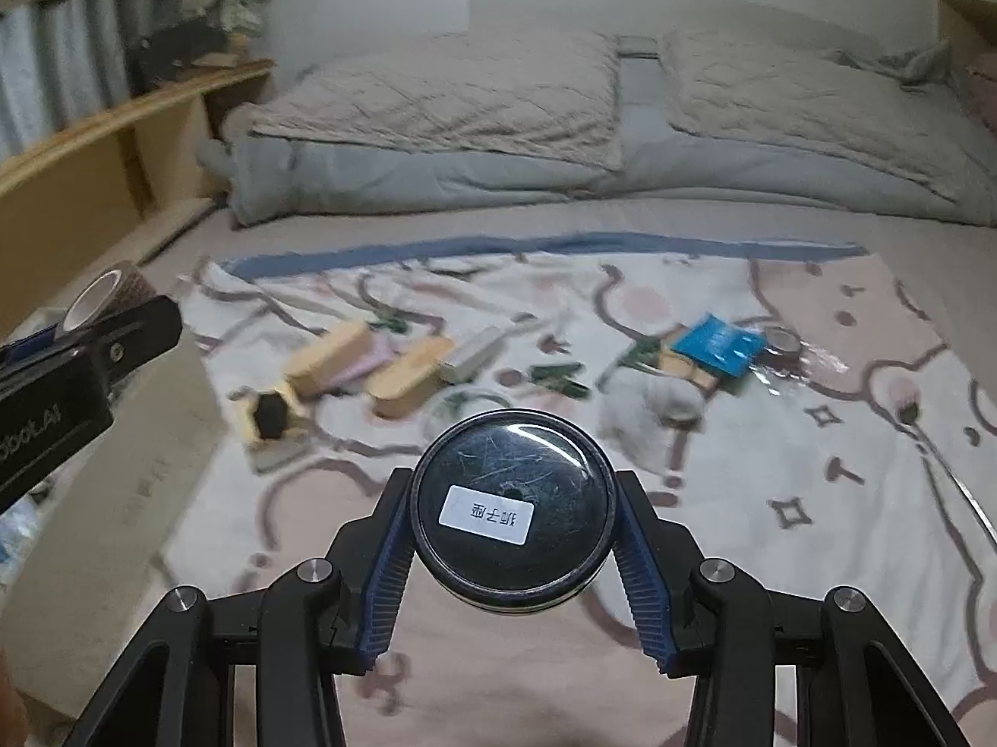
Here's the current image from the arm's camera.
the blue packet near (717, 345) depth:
360 millimeters
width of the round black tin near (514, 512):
45 millimeters
